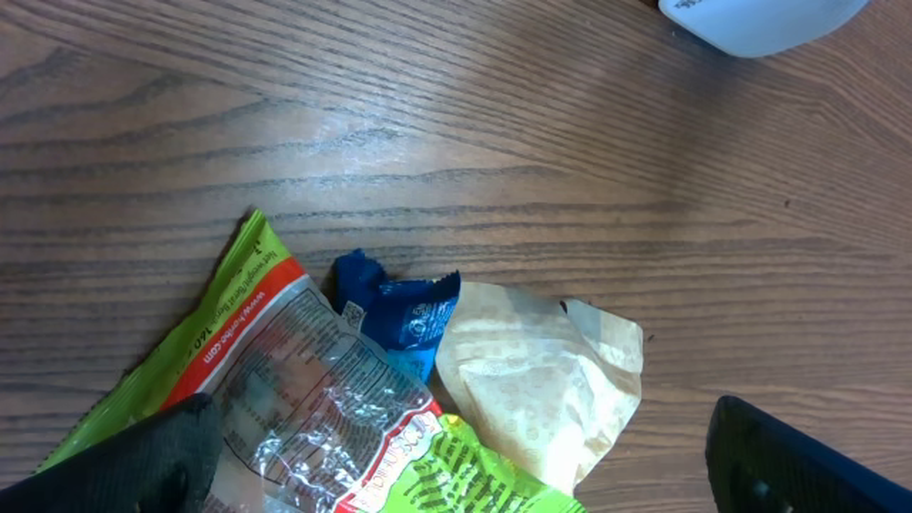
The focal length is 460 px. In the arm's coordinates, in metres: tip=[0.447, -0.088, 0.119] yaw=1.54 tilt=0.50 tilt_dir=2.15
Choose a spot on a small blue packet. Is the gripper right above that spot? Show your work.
Small blue packet: pixel (396, 311)
Where the gripper would land: (351, 300)
Offset right in the image ≈ 0.015 m
Offset up in the image ≈ -0.003 m
Image right, in the arm's axes = (cos(yaw), sin(yaw)) = (cos(1.54), sin(1.54)) = (0.031, 1.000)
Image up, in the arm's axes = (-sin(yaw), cos(yaw)) = (-1.000, 0.031)
Move = offset right × image right + offset up × image up = 0.015 × (0.031, 1.000) + (-0.003) × (-1.000, 0.031) = (0.003, 0.015) m
Target = tip + move = (0.447, -0.088) + (0.003, 0.015) = (0.450, -0.073) m
Distance to move = √(0.003² + 0.015²) = 0.015 m
Lined up (within 0.02 m)? 0.015 < 0.02, so yes
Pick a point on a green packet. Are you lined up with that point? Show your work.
Green packet: pixel (344, 442)
Where the gripper would land: (351, 300)
Offset right in the image ≈ -0.011 m
Offset up in the image ≈ -0.042 m
Image right, in the arm's axes = (cos(yaw), sin(yaw)) = (cos(1.54), sin(1.54)) = (0.031, 1.000)
Image up, in the arm's axes = (-sin(yaw), cos(yaw)) = (-1.000, 0.031)
Move = offset right × image right + offset up × image up = -0.011 × (0.031, 1.000) + (-0.042) × (-1.000, 0.031) = (0.042, -0.012) m
Target = tip + move = (0.447, -0.088) + (0.042, -0.012) = (0.489, -0.100) m
Distance to move = √(0.042² + (-0.012)²) = 0.044 m
Lined up (within 0.02 m)? 0.044 ≥ 0.02, so no
